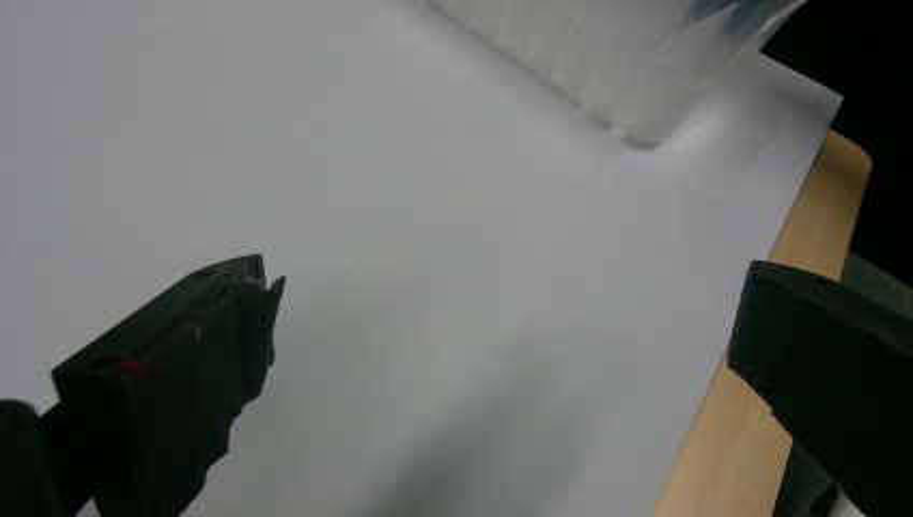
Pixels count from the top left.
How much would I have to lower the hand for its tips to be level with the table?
I'd estimate 77 millimetres.
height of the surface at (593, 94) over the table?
Its height is 16 millimetres.
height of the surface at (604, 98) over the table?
Its height is 18 millimetres.
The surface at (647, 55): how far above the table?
Its height is 55 millimetres.
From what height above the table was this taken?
The camera is at 167 millimetres.
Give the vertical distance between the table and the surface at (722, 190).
It's 0 millimetres up.
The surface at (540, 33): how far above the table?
It's 31 millimetres up.
